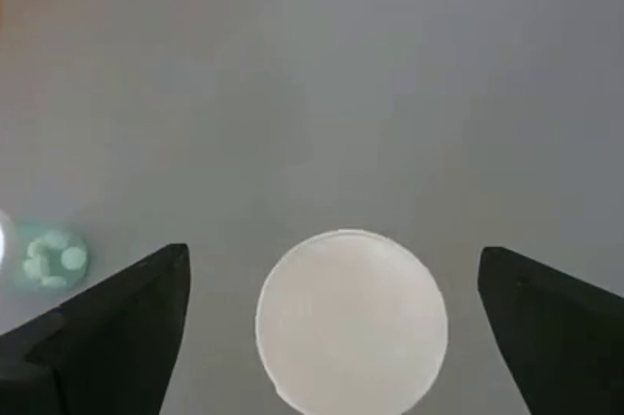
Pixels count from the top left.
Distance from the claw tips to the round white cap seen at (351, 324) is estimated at 2 centimetres.
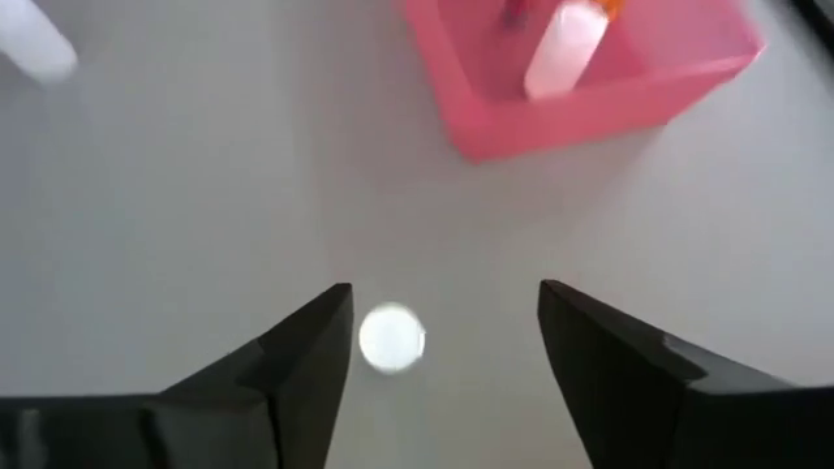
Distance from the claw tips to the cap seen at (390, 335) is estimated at 7 centimetres.
